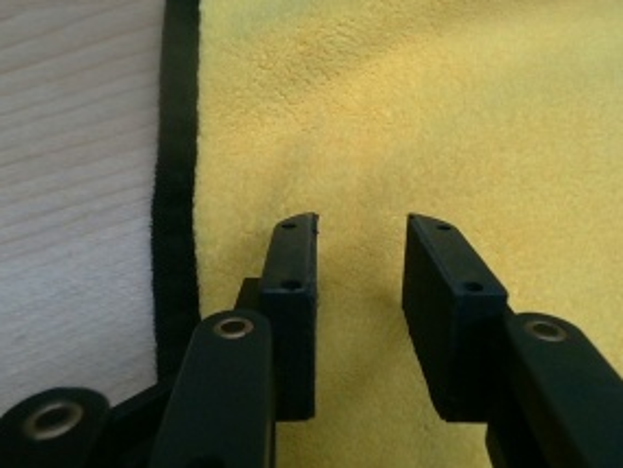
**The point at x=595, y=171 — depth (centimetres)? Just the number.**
16.4

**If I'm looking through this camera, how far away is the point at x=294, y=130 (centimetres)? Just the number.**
13.1

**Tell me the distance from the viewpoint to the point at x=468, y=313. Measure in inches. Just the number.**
2.9

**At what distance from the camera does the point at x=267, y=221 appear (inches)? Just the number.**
4.4

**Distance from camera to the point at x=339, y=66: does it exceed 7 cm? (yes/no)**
yes

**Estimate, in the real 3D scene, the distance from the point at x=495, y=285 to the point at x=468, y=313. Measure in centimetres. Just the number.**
0.7

